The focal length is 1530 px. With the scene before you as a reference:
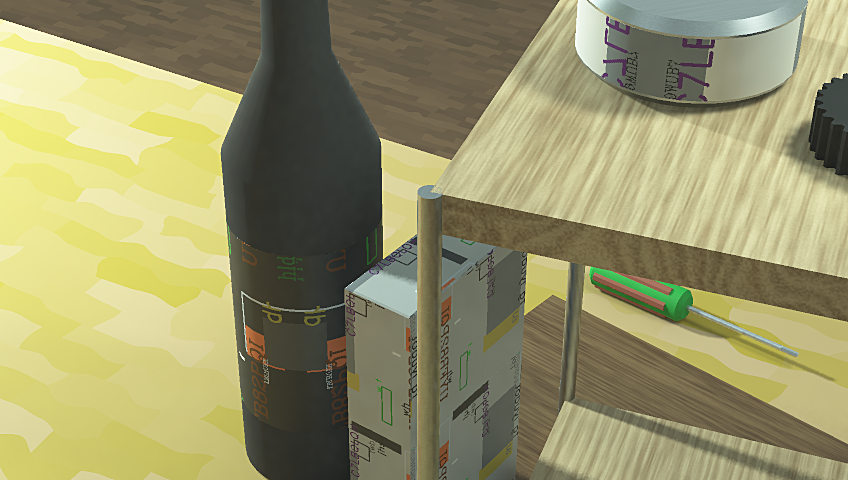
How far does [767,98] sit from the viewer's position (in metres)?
0.56

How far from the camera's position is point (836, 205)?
506 millimetres

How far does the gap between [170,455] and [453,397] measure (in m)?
0.19

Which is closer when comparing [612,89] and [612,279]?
[612,89]

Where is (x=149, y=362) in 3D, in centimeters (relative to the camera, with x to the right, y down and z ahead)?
(-15.9, 7.1, 88.5)

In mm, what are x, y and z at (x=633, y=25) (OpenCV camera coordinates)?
(75, -77, 545)

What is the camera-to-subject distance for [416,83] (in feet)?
8.05

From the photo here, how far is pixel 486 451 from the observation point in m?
0.76

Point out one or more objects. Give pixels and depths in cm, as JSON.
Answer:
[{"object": "screwdriver", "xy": [664, 300], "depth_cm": 90.9}]

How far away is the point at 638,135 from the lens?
0.54 m

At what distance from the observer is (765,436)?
83.4 cm

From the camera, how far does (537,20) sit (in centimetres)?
263.8

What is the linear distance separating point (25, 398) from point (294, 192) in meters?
0.26

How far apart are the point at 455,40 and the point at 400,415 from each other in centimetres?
193.7

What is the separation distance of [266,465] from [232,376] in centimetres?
8.9

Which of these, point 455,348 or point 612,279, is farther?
point 612,279

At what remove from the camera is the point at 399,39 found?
257.8cm

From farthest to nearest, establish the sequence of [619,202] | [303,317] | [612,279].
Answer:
[612,279], [303,317], [619,202]
